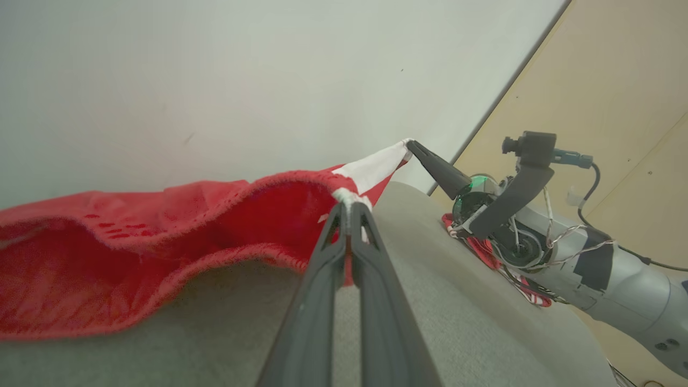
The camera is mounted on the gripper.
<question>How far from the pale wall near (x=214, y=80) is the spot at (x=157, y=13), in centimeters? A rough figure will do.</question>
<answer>8 centimeters</answer>
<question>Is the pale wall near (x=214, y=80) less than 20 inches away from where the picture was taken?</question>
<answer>yep</answer>
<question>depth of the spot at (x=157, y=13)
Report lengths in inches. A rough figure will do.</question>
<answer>8 inches</answer>
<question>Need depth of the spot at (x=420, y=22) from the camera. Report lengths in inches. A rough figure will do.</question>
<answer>19 inches</answer>
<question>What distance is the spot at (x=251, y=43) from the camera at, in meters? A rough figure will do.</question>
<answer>0.29 meters</answer>
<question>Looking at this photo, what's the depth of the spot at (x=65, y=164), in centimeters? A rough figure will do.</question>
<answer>23 centimeters</answer>
